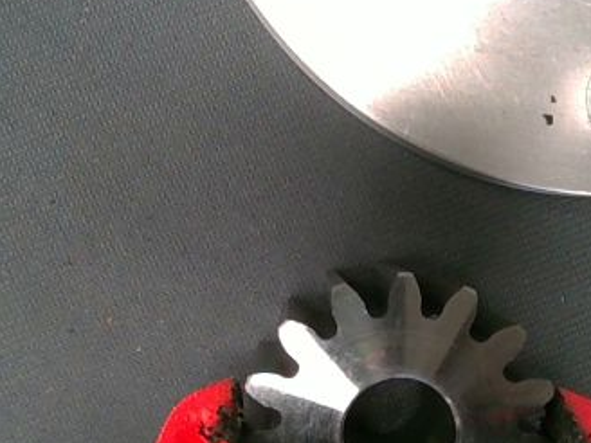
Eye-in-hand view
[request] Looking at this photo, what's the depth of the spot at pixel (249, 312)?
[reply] 11.2 centimeters
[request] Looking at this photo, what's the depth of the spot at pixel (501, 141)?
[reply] 10.9 centimeters
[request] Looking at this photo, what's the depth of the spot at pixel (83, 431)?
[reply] 11.3 centimeters
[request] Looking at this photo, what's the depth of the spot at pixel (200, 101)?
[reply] 11.3 centimeters
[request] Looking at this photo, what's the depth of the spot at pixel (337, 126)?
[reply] 11.3 centimeters
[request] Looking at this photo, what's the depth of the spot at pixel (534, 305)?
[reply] 11.2 centimeters
